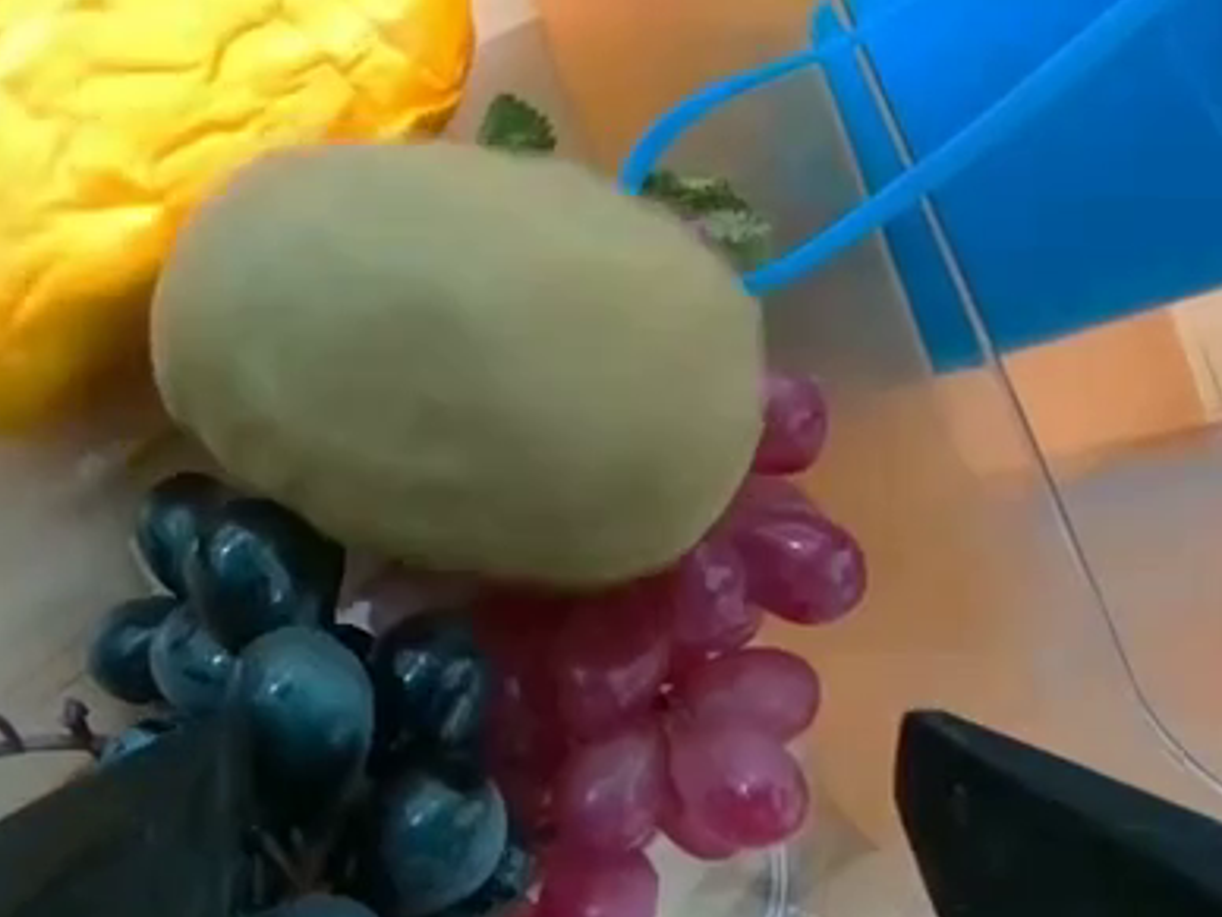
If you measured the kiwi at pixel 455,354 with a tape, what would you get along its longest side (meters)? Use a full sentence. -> Based on the photo, the length of the kiwi at pixel 455,354 is estimated at 0.070 m.
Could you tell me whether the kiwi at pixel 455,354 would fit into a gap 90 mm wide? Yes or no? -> yes
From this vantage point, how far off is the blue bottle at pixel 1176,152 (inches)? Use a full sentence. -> Along the camera's viewing axis, the blue bottle at pixel 1176,152 is 4.9 in out.
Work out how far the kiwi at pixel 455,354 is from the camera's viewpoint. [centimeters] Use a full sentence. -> The distance between the lens and the kiwi at pixel 455,354 is 10.6 cm.
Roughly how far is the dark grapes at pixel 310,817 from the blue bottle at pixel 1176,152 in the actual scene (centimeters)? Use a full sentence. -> The dark grapes at pixel 310,817 and the blue bottle at pixel 1176,152 sit about 13.1 cm from each other.
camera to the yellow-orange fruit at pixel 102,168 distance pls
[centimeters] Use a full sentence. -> The yellow-orange fruit at pixel 102,168 lies at roughly 12.6 cm from the camera.
